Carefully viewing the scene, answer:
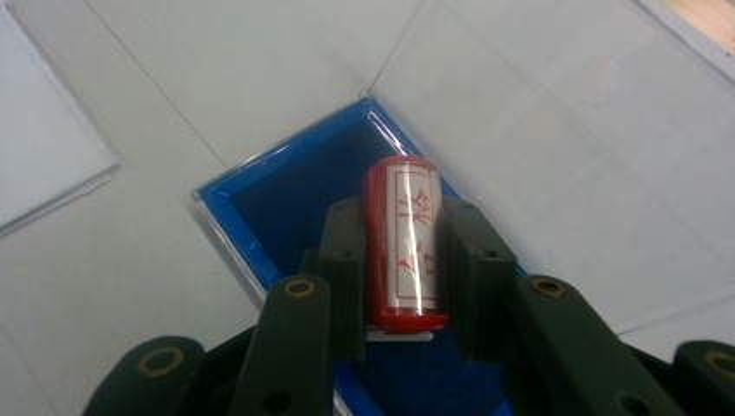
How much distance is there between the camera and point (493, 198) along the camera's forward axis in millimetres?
177

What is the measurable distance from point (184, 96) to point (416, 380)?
0.154 metres

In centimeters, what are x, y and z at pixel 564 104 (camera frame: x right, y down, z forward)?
(10.9, -5.6, 20.6)

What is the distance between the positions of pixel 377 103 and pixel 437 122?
4.0cm

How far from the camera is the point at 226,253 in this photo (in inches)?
5.79

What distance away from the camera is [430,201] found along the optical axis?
9.4 cm

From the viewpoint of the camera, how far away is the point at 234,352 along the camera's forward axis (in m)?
0.067

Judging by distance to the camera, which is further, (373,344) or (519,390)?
(373,344)

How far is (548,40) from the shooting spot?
0.223 metres

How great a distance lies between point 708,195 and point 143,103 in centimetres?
28.7

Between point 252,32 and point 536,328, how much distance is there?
190 mm

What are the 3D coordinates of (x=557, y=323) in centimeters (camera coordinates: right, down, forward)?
(3.1, 1.9, 6.1)

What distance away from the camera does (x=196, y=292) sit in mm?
140

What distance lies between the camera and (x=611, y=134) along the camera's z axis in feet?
0.668

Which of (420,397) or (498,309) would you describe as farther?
(420,397)

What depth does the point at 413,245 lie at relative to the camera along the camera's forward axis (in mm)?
88

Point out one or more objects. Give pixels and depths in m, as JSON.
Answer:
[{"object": "blue tray", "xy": [286, 196], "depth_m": 0.144}, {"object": "red stamp cylinder", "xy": [404, 248], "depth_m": 0.088}]

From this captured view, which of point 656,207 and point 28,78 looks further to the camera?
point 656,207
